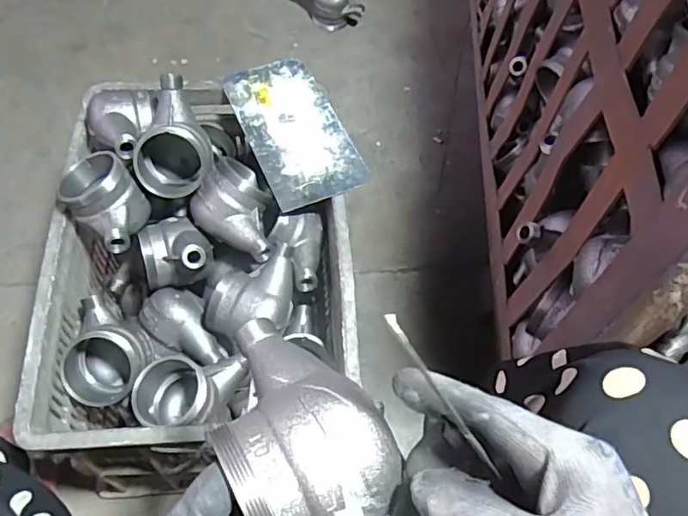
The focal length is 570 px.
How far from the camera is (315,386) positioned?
295 millimetres

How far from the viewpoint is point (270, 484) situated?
26.3 centimetres

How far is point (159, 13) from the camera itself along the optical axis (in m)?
1.45

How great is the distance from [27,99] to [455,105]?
97.1 centimetres

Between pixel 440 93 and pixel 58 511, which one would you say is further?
pixel 440 93

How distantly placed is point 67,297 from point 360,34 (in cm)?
102.7

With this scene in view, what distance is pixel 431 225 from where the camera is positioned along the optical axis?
1.10m

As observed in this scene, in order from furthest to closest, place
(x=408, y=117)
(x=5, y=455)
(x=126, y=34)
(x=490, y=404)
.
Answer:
(x=126, y=34) > (x=408, y=117) > (x=5, y=455) > (x=490, y=404)

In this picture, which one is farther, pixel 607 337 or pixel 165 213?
pixel 165 213

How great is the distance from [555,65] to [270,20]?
0.90 metres

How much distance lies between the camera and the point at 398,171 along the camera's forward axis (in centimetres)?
117.1

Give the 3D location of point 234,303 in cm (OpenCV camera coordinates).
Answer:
(-13.3, 5.5, 69.5)

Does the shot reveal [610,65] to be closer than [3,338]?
Yes

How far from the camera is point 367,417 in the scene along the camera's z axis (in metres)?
0.28

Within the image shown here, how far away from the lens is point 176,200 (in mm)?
769

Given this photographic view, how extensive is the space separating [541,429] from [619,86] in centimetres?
42.3

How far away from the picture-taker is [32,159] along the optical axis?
1187 millimetres

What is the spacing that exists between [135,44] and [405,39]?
2.184ft

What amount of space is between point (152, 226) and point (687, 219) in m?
0.59

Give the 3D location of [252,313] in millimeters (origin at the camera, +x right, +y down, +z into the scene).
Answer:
(-110, 66, 689)

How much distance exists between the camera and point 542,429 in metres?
0.25

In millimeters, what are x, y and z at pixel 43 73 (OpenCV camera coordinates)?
(-713, -438, 1344)

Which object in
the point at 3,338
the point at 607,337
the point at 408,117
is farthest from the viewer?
the point at 408,117
